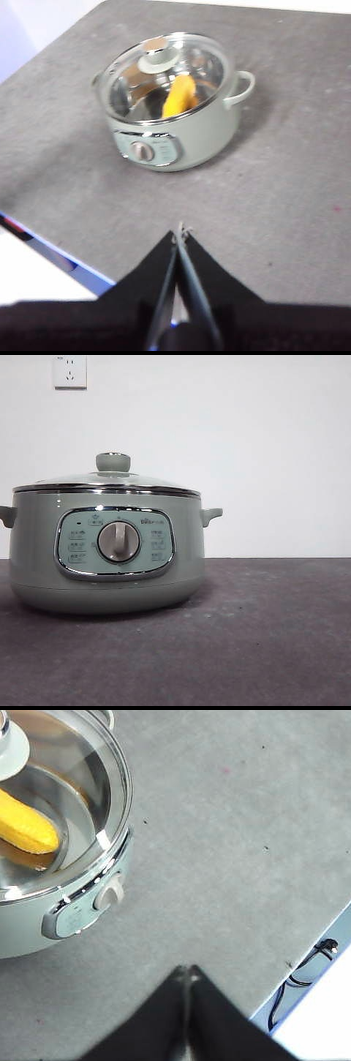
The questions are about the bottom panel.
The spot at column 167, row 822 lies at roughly 0.554 m from the camera.
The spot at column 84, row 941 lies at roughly 0.456 m from the camera.
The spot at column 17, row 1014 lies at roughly 0.407 m from the camera.
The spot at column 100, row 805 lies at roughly 0.434 m from the camera.
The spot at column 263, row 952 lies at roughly 0.498 m from the camera.
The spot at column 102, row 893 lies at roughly 0.373 m from the camera.
